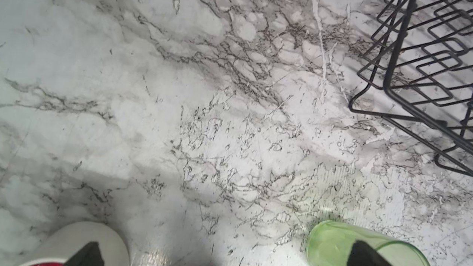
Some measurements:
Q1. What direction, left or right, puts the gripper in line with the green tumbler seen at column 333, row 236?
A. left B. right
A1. B

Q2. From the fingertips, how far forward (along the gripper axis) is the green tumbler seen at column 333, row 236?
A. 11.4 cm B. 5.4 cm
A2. A

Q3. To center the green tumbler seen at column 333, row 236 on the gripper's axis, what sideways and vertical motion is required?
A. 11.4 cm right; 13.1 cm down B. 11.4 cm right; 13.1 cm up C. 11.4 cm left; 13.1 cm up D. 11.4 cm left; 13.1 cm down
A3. A

